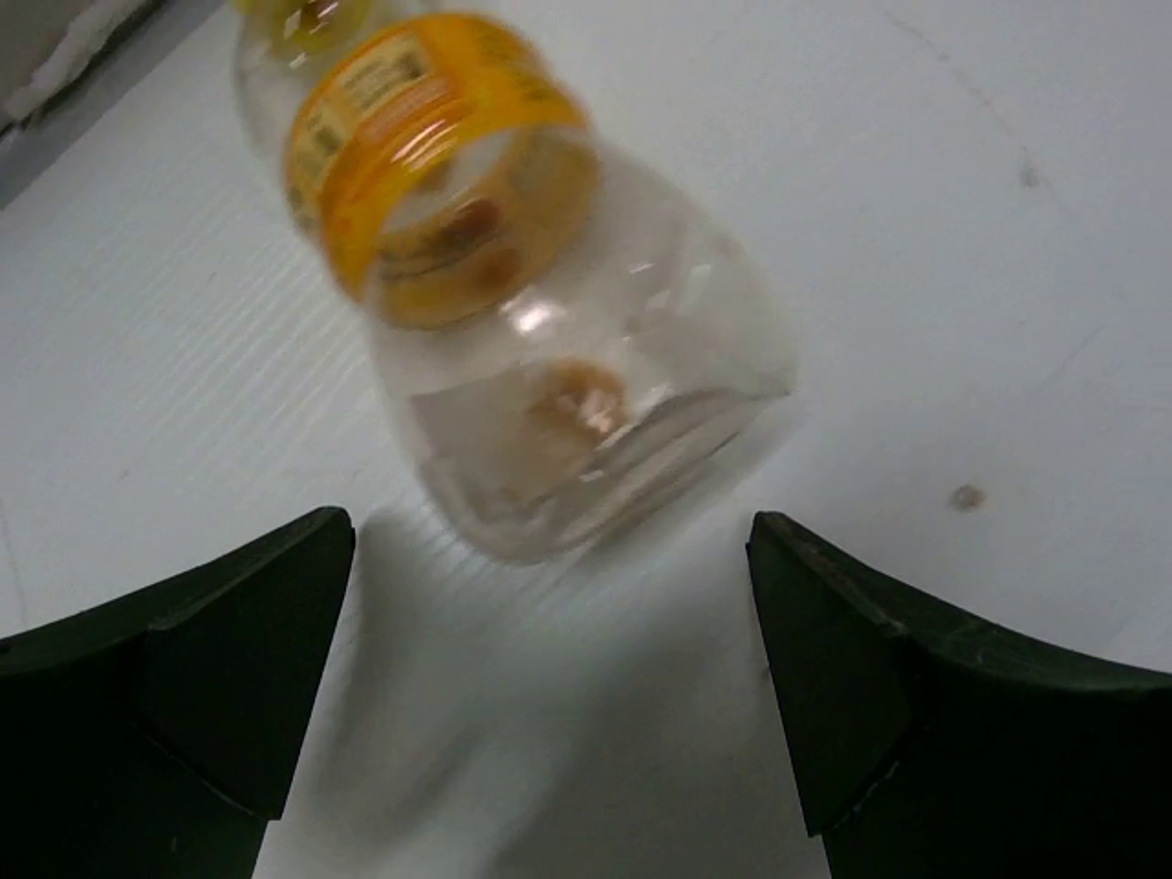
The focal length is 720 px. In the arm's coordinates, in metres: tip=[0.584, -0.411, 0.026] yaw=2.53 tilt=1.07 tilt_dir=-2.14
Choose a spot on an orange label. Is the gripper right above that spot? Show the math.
Orange label: at (436, 83)
Where the gripper would land: (547, 528)
Error right in the image ≈ -0.012 m
Error up in the image ≈ 0.066 m
Image right, in the arm's axes = (cos(yaw), sin(yaw)) = (cos(2.53), sin(2.53)) = (-0.819, 0.574)
Image up, in the arm's axes = (-sin(yaw), cos(yaw)) = (-0.574, -0.819)
Move = error right × image right + error up × image up = -0.012 × (-0.819, 0.574) + 0.066 × (-0.574, -0.819) = (-0.028, -0.061) m
New position = tip + move = (0.584, -0.411) + (-0.028, -0.061) = (0.556, -0.472) m
Length of the move = √((-0.028)² + (-0.061)²) = 0.067 m
Lined up (within 0.02 m)? 0.067 ≥ 0.02, so no
